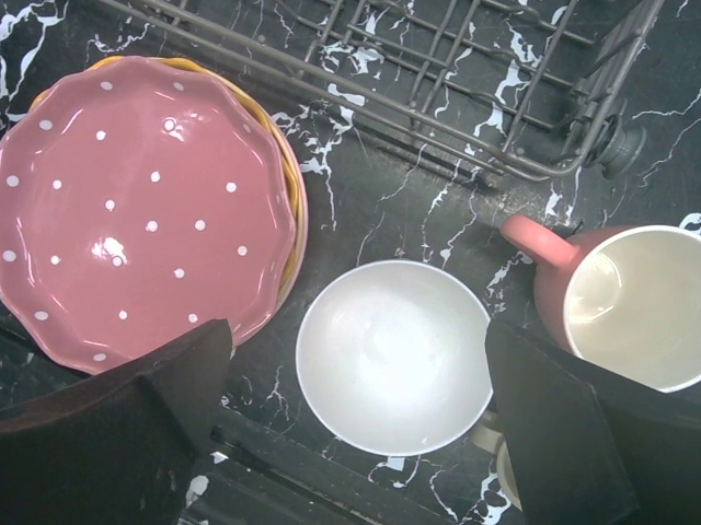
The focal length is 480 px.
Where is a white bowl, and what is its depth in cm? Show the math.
Position in the image: (390, 356)
Edge pixels: (390, 261), (396, 455)
Size in pixels = sqrt((396 - 390)^2 + (455 - 261)^2) = 194 px
True size: about 11.6 cm
Distance = focal length * true size / size in pixels = 480 * 11.6 / 194 = 28.7 cm
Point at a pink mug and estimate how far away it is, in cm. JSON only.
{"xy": [638, 287], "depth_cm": 29.8}
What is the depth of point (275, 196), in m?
0.284
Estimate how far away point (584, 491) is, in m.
0.084
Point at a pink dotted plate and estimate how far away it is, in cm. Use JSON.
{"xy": [138, 221], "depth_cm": 29.7}
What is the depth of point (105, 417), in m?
0.078
